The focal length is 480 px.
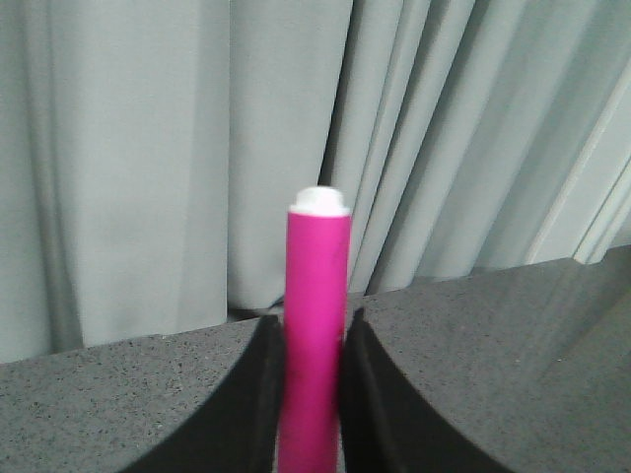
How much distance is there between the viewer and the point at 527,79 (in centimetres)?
53.3

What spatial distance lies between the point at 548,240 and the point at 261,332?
2.363 feet

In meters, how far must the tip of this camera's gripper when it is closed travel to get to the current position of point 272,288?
0.411

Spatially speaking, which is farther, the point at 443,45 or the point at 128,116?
the point at 443,45

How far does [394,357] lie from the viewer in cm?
48.4

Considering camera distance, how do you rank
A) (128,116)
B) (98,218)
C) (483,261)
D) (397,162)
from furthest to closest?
(483,261) > (397,162) > (98,218) > (128,116)

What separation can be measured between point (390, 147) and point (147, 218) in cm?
24.6

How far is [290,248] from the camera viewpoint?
0.099 metres

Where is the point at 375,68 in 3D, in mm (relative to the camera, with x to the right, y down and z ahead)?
(49, -123, 403)

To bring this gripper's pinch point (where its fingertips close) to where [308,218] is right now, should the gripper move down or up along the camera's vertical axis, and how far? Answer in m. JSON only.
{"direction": "up", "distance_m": 0.033}

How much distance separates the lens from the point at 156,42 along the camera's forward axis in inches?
12.10

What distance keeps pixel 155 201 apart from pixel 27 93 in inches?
4.21

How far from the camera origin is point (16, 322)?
0.376 m

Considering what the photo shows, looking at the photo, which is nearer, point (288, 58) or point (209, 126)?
point (209, 126)

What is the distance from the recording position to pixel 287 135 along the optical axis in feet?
1.386

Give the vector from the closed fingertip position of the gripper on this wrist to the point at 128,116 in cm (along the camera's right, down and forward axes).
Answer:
(-12.6, -10.0, 21.2)

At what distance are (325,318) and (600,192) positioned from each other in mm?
752

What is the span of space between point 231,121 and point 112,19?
0.122 m

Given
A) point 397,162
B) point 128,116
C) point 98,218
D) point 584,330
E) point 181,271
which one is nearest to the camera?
point 128,116

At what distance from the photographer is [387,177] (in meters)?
0.503

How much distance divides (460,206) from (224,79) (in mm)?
365

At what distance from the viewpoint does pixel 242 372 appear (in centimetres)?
8.6

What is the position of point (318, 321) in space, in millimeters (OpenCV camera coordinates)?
(1, 21, 98)

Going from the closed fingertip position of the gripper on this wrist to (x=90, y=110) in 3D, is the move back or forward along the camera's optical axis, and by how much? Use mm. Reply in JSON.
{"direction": "forward", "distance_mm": 211}

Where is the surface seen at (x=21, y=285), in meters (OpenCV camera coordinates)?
(-0.219, 0.051, 0.364)

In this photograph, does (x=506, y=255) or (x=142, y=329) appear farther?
(x=506, y=255)

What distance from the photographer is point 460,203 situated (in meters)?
0.597
